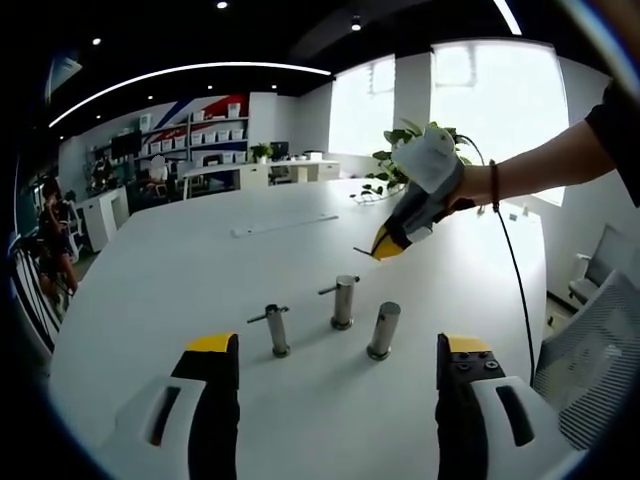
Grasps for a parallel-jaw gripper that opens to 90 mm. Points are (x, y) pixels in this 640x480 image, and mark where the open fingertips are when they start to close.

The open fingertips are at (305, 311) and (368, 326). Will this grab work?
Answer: No

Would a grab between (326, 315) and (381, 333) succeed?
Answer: No

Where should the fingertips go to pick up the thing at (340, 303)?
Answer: [[315, 295], [372, 307]]

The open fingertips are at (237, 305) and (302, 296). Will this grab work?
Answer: No

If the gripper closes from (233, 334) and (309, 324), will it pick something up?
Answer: Yes

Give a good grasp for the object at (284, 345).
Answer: [[234, 339], [308, 326]]

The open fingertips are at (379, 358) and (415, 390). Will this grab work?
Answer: No

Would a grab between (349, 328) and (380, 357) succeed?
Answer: No

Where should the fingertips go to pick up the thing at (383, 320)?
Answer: [[374, 317], [396, 345]]

